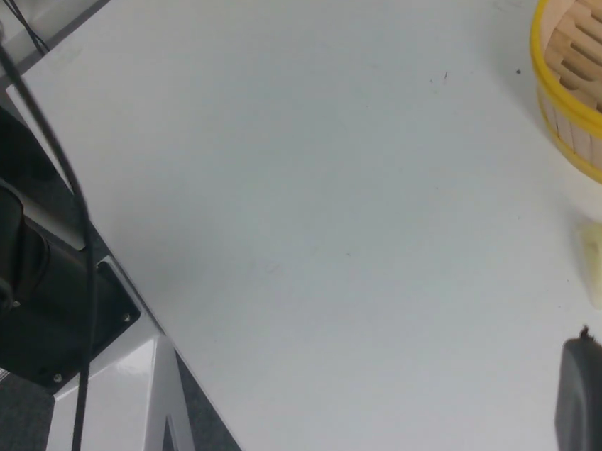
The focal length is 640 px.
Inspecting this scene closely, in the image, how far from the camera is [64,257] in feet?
1.761

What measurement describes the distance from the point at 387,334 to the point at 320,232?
0.112m

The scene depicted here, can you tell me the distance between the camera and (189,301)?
54.3 centimetres

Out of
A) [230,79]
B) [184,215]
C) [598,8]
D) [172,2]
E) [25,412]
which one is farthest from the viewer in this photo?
[25,412]

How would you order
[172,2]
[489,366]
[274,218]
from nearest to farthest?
[489,366] < [274,218] < [172,2]

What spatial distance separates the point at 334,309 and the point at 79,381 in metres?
0.230

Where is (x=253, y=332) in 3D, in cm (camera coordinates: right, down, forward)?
(-3.6, 8.2, 49.7)

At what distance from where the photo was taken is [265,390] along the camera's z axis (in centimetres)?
46.5

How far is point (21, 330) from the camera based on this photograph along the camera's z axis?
0.507 meters

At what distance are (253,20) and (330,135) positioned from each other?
22.1cm

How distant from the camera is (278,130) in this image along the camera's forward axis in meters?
0.605

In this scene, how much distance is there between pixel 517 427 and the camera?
371 millimetres

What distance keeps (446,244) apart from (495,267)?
4.2cm

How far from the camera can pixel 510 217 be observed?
44.7cm

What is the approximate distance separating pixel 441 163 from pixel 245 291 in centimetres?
18.7

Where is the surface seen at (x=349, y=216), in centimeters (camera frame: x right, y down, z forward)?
(3.9, -0.7, 51.2)

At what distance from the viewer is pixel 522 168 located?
0.462 m

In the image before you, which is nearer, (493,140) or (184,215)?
(493,140)

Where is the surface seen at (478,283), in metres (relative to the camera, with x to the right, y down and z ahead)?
(0.121, 0.040, 0.431)

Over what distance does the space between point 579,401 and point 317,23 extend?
0.624 m

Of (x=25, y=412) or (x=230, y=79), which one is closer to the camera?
(x=230, y=79)

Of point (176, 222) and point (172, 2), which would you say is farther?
point (172, 2)

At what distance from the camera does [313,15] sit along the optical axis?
0.677 meters
